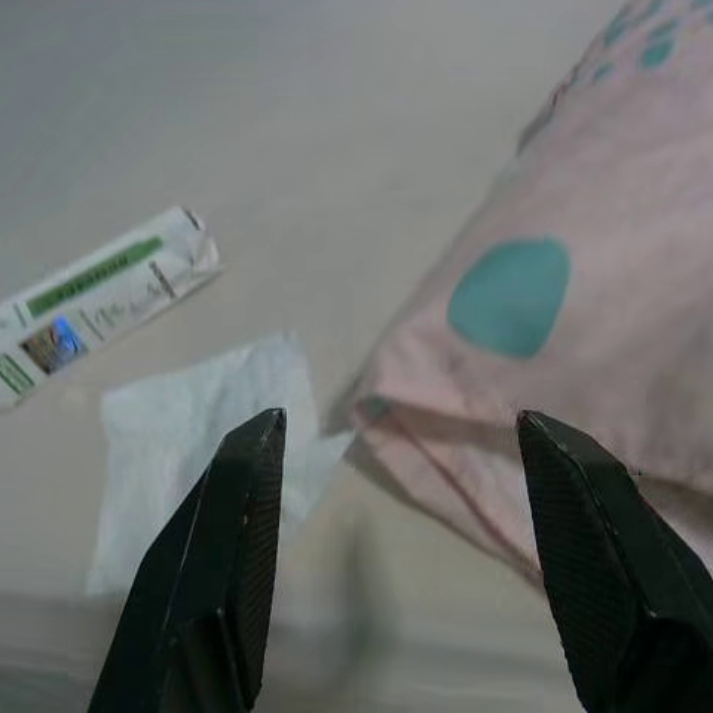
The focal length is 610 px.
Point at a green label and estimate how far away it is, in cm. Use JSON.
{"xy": [91, 278], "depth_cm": 31.7}
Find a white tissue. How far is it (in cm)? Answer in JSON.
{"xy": [167, 422], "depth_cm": 28.1}
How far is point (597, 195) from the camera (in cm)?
20.8
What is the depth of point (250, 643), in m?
0.076
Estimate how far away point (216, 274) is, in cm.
34.0
